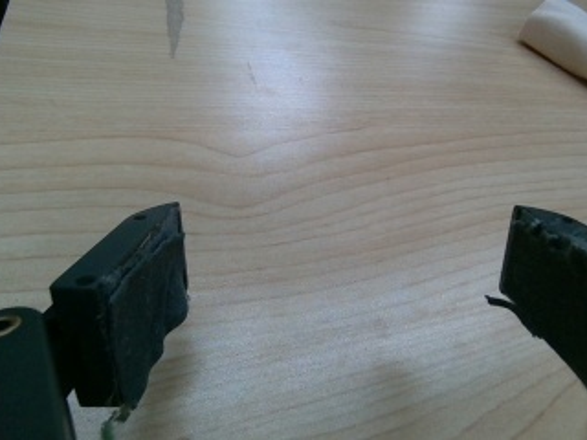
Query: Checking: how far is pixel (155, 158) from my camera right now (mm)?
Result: about 145 mm
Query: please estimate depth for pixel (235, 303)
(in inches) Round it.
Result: about 5 in
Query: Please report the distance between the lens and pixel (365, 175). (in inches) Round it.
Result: about 6 in
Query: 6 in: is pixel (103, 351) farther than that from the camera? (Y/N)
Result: N
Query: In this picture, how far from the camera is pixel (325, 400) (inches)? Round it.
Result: about 4 in
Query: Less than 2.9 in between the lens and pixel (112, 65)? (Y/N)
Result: N
